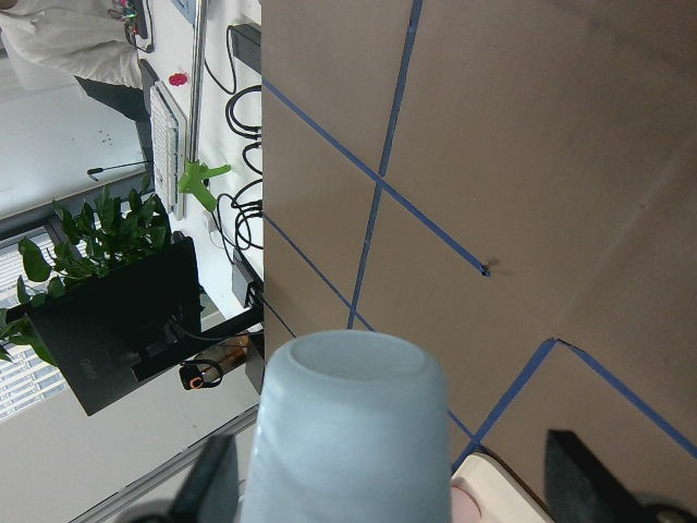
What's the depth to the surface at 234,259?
That's 125.0 centimeters.
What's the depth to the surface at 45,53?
That's 140.2 centimeters.
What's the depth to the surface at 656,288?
That's 36.0 centimeters.
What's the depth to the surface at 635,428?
That's 42.5 centimeters.
